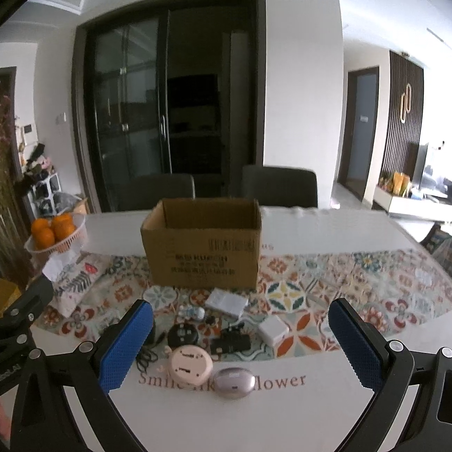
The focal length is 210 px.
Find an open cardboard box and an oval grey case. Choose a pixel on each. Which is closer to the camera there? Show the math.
Open cardboard box: pixel (202, 247), depth ≈ 39.4 cm
Oval grey case: pixel (234, 383), depth ≈ 26.0 cm
Compare the depths: 26.0 < 39.4
Answer: oval grey case
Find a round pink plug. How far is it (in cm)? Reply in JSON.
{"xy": [189, 365], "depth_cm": 27.8}
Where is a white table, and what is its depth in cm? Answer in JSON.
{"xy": [306, 417], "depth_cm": 22.7}
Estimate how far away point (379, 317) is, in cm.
37.7
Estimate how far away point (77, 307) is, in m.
0.380
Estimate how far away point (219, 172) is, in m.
1.918
